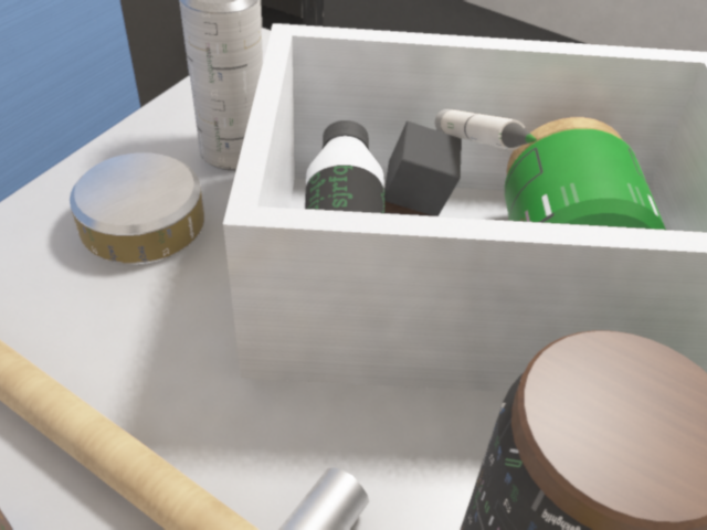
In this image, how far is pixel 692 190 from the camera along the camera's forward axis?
0.469 meters

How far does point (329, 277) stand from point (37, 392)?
16.5cm

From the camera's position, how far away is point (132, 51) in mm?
2522

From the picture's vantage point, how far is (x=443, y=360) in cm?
39.5

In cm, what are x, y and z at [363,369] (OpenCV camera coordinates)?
(0.6, 6.0, 40.3)

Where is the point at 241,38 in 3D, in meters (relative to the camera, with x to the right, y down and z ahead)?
(-0.075, -0.152, 0.474)

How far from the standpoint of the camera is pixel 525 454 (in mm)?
242

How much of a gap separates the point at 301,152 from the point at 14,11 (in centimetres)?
37.8

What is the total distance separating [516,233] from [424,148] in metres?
0.119

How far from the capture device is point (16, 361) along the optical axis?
38.5cm

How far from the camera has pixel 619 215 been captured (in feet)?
1.313

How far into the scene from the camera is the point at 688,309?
1.176ft

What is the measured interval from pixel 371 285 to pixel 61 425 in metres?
0.172

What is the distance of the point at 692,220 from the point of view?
18.38 inches

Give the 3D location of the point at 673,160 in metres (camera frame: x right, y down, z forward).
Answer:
(0.229, -0.075, 0.500)

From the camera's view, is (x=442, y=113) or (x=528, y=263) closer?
(x=528, y=263)

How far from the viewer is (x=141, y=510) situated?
1.115ft

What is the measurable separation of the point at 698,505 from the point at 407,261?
0.165 m

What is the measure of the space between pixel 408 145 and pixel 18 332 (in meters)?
0.261
